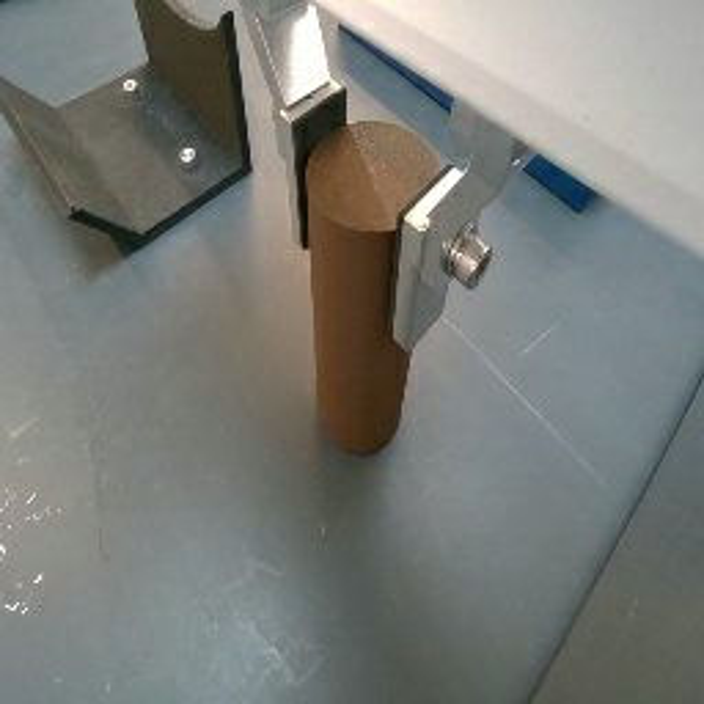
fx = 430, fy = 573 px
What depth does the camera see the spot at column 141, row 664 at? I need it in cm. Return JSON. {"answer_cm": 15.8}
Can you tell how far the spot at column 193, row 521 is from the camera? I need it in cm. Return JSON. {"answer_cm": 18.2}
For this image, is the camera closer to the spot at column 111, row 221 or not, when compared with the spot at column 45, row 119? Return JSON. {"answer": true}
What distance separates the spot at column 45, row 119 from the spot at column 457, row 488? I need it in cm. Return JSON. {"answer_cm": 28.9}
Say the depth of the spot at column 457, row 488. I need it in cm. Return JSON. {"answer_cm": 19.2}
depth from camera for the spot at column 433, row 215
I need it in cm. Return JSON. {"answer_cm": 10.8}
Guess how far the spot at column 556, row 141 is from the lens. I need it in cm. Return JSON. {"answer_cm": 7.0}
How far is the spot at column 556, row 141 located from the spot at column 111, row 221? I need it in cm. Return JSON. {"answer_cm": 22.3}
